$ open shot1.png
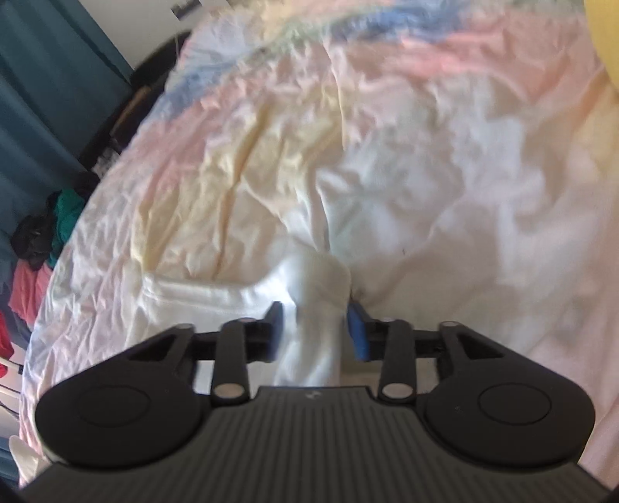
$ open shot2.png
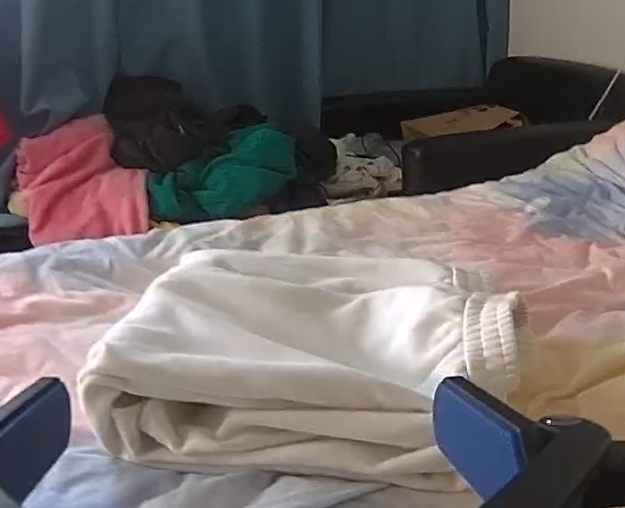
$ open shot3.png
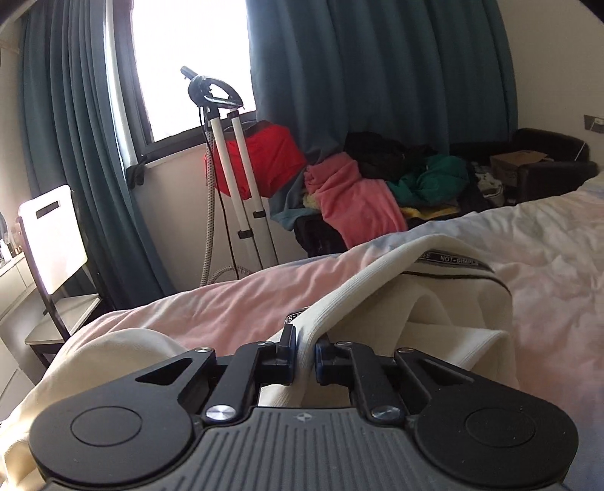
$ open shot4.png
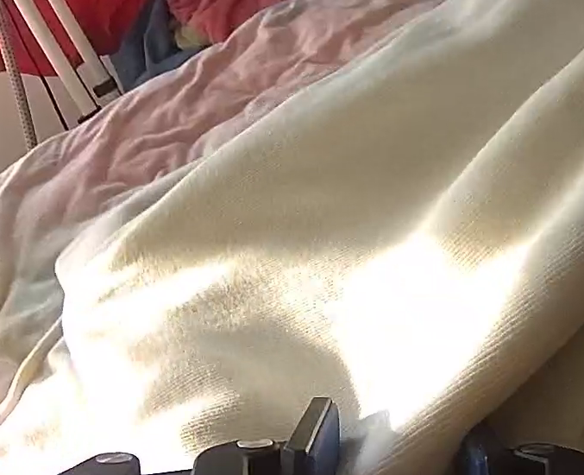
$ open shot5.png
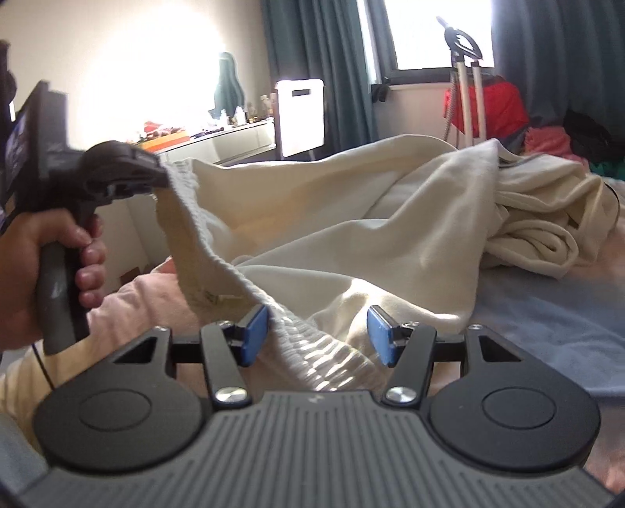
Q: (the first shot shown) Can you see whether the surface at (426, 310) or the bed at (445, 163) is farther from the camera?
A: bed at (445, 163)
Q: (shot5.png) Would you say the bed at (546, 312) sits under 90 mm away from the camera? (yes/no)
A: No.
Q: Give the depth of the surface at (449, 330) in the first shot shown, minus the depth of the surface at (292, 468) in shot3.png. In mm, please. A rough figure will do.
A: 41
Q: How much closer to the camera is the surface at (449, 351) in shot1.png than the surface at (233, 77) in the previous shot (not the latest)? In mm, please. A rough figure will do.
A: 484
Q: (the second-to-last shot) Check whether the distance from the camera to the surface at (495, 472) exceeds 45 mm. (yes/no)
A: Yes.
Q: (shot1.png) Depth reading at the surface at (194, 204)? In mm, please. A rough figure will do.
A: 336
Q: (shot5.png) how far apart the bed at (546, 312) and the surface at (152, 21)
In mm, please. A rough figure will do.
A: 1919
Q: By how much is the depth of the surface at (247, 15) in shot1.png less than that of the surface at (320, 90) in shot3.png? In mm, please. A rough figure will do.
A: 612
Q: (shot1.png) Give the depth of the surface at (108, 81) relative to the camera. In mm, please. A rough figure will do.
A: 1158
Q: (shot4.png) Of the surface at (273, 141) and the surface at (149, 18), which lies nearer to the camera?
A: surface at (273, 141)
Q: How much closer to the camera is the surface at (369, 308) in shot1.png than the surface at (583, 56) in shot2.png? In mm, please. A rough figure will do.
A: 1504
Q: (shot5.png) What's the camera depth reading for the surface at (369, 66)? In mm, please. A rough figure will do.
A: 1513
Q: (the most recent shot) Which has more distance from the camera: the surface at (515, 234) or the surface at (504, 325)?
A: surface at (515, 234)
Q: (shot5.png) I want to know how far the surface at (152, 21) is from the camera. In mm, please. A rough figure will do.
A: 1057
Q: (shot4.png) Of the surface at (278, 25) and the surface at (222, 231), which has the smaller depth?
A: surface at (222, 231)
